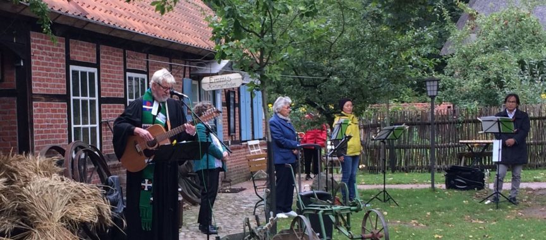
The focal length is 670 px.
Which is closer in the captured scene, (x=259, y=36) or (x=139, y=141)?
(x=139, y=141)

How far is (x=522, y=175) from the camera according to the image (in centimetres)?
1595

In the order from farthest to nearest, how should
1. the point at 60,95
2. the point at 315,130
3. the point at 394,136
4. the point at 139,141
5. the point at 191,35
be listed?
the point at 315,130, the point at 191,35, the point at 394,136, the point at 60,95, the point at 139,141

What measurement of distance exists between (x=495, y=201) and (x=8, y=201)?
798 cm

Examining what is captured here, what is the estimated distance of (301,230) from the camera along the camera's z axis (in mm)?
6402

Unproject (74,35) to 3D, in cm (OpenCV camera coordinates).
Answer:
(-275, -117, 934)

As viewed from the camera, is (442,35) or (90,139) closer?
(90,139)

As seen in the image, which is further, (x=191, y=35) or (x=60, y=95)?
(x=191, y=35)

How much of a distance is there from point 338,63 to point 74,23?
458cm

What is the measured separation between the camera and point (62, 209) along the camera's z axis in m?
4.99

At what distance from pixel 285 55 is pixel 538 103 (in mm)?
13074

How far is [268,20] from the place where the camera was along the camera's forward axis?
7465 mm

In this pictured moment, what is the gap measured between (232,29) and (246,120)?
921cm

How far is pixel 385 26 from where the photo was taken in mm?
11148

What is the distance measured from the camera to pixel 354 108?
11844 mm

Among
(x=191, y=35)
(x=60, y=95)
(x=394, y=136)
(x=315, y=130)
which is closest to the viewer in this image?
(x=60, y=95)

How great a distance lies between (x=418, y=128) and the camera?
1834 centimetres

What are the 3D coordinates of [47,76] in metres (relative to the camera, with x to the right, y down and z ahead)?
(-2.92, -0.56, 8.71)

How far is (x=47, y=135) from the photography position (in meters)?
8.70

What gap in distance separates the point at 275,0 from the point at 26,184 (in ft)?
9.58

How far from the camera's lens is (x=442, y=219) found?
30.4ft

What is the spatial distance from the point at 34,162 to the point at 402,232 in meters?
4.56

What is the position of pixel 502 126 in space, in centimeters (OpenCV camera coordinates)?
(349, 10, 1024)
